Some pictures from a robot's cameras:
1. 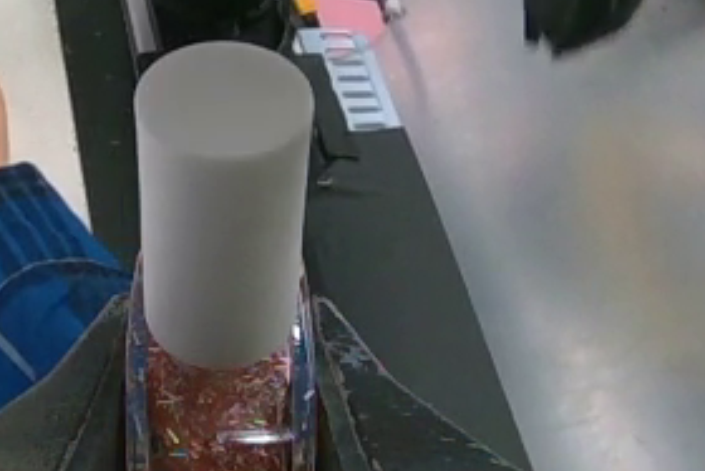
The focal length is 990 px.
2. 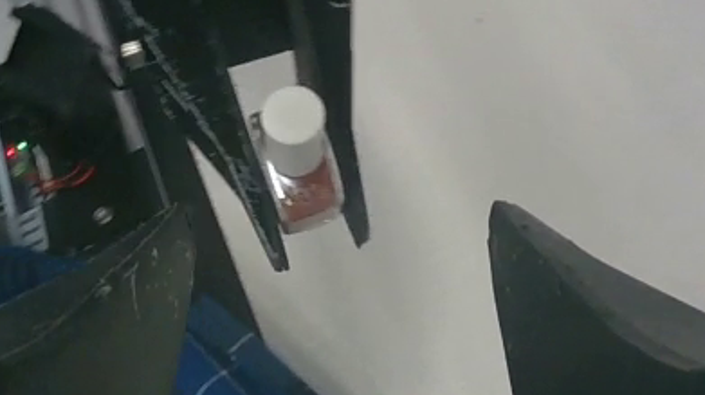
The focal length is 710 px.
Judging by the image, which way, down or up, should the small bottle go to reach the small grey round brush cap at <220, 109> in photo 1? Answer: up
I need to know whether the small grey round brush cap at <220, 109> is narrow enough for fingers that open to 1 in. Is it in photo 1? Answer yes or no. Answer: yes
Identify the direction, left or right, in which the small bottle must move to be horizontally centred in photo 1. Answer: right
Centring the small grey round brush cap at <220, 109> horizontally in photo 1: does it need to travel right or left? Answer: right
